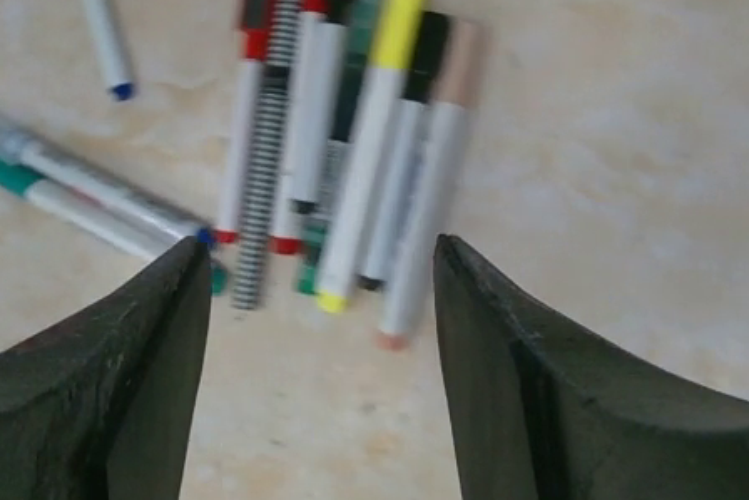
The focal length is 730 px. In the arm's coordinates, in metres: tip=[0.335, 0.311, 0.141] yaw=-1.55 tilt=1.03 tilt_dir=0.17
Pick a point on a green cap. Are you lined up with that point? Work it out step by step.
Green cap: pixel (4, 173)
Going straight down, the gripper lands at: (404, 255)
Offset right in the image ~ -0.169 m
Offset up in the image ~ 0.033 m
Image right, in the arm's axes = (cos(yaw), sin(yaw)) = (cos(-1.55), sin(-1.55)) = (0.021, -1.000)
Image up, in the arm's axes = (-sin(yaw), cos(yaw)) = (1.000, 0.021)
Move = offset right * image right + offset up * image up = -0.169 * (0.021, -1.000) + 0.033 * (1.000, 0.021) = (0.029, 0.170) m
Target = tip + move = (0.335, 0.311) + (0.029, 0.170) = (0.364, 0.481) m
Distance to move = sqrt(0.029**2 + 0.170**2) = 0.172 m
Lined up (within 0.02 m)? 0.172 >= 0.02, so no
